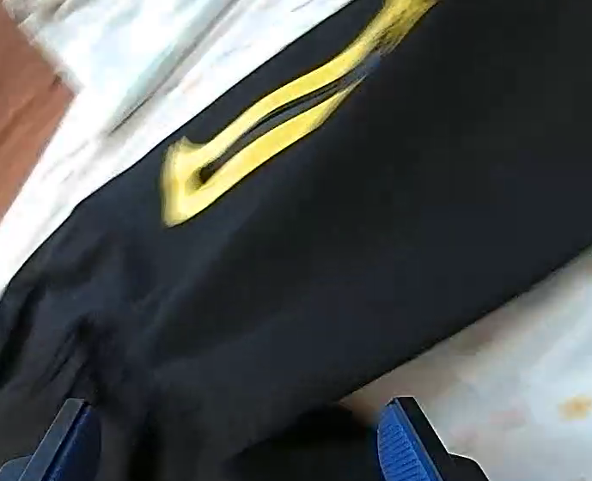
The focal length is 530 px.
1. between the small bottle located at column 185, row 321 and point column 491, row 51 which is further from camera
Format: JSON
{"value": null}
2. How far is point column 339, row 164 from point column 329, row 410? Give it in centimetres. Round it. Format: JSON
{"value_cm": 8}
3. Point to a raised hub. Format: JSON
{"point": null}
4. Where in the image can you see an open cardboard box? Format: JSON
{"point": null}
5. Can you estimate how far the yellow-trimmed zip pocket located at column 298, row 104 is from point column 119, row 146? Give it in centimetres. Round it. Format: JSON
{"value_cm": 18}
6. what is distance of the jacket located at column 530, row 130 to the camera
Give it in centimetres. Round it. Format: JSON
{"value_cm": 14}
